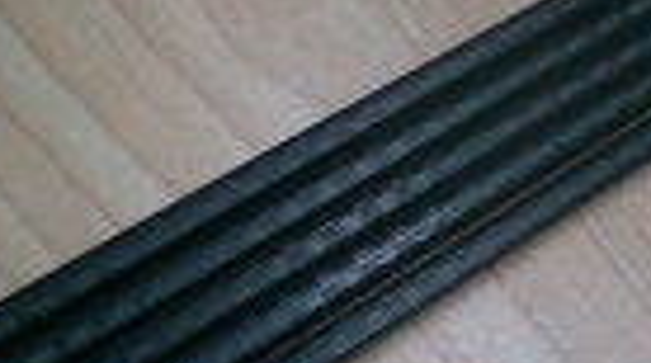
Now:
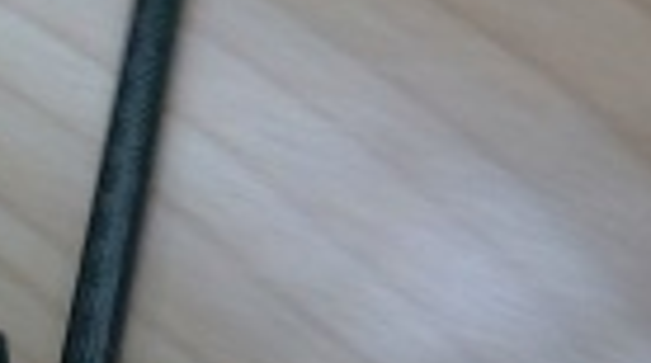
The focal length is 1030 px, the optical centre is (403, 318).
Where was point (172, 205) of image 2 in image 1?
out of view
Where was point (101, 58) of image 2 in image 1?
out of view
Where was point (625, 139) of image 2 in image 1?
out of view
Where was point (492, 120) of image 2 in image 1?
out of view
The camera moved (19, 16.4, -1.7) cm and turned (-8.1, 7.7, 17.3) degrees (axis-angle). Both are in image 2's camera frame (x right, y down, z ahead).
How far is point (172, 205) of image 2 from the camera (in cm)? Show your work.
In image 1: out of view, so can't triangulate
Depth by eye ≈ 10.6 cm
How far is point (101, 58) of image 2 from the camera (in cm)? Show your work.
In image 1: out of view, so can't triangulate
Depth by eye ≈ 10.9 cm
